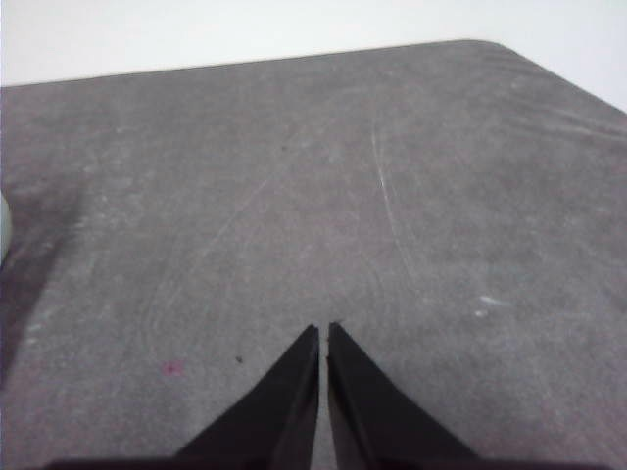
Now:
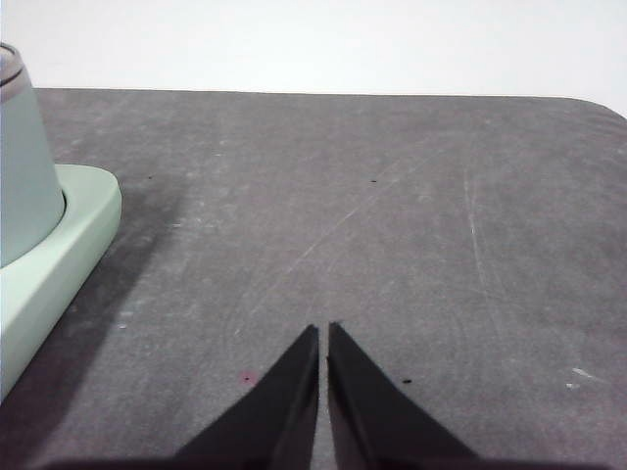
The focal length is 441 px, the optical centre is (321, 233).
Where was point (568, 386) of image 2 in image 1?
[477, 314]
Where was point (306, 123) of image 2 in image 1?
[208, 98]
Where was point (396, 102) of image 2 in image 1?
[299, 63]
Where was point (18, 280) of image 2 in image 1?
out of view
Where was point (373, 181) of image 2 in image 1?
[283, 148]
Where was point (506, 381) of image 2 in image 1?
[422, 320]
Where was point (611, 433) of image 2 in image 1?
[518, 350]
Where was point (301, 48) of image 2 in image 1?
[191, 18]
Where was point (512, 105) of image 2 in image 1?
[413, 53]
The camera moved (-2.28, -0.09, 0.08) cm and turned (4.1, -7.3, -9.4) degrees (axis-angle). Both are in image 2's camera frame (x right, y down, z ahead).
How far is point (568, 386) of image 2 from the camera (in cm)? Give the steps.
Match in image 1: (477, 314)
Lens distortion: small
Corrected for the turn = (477, 314) rotated by (-4.1, 7.3, 9.4) degrees = (527, 384)
Shift in x = 527 - 568 = -41 px
Pixels from centre = 527 - 321 = 206 px
Depth = (focal length · move right - pixels from centre · move ahead) / shift = (441 · (-2.28) - 206 · 0.08) / (-41) = (-1005.48 - 16.48) / (-41) = -1021.96 / (-41) = 24.9 cm
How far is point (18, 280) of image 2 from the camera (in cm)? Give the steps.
Match in image 1: out of view, so can't triangulate
Depth ≈ 22.9 cm
